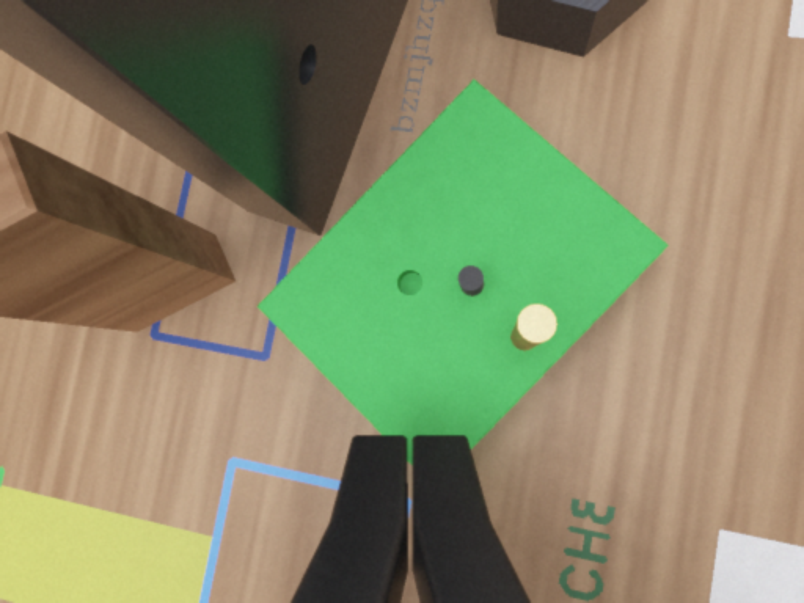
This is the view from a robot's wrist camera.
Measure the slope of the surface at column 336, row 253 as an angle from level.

Around 0 degrees

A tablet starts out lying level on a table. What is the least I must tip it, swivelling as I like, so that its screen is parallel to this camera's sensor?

Around 10 degrees

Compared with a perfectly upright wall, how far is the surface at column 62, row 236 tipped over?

Around 0 degrees

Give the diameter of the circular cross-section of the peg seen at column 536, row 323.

Around 0.006 m

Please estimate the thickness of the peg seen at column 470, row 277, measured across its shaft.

Around 0.005 m

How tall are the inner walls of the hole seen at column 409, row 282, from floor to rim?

Around 0.005 m

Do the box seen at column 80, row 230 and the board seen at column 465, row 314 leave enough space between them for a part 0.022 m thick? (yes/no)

No

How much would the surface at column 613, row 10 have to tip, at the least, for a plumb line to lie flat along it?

Around 0 degrees

